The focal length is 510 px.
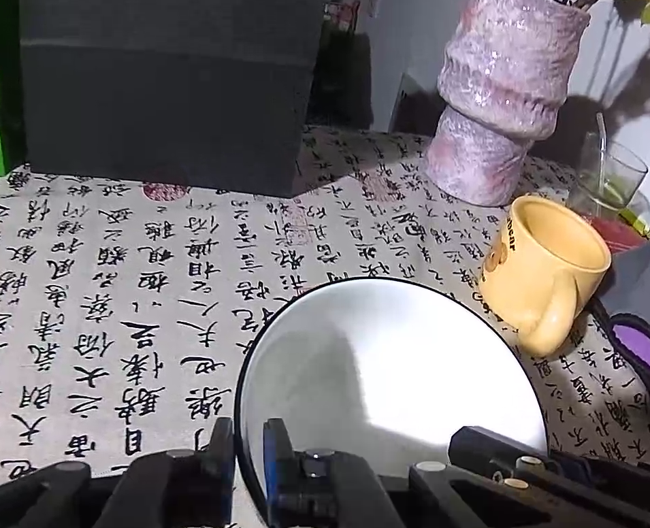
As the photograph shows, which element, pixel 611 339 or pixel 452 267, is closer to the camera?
pixel 611 339

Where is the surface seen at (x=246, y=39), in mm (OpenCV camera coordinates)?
(-59, -183, 382)

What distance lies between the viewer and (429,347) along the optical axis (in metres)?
0.207

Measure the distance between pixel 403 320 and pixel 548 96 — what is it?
14.85 inches

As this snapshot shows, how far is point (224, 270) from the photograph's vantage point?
383mm

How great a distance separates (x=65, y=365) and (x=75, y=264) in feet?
0.326

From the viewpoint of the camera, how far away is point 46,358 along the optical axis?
0.283m

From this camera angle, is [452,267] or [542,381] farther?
[452,267]

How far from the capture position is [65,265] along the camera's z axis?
1.149 ft

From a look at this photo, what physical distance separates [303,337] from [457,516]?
0.115 meters

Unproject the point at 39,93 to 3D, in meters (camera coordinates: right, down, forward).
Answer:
(-0.250, -0.160, 0.389)

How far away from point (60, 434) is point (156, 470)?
0.203 meters

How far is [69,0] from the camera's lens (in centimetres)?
34.4

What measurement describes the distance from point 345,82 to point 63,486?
2103 mm

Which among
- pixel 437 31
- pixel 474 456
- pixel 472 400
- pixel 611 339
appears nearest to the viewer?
pixel 474 456

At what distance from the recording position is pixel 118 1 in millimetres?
352

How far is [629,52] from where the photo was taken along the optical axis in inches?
27.03

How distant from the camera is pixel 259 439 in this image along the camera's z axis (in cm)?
14.9

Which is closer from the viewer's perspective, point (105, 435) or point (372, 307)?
point (372, 307)

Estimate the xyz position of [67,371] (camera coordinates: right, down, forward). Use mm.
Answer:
(-158, 65, 280)

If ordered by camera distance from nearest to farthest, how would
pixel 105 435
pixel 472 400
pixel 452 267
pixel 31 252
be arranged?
pixel 472 400
pixel 105 435
pixel 31 252
pixel 452 267

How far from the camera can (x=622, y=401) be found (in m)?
0.366

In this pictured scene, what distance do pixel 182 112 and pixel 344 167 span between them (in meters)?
0.196
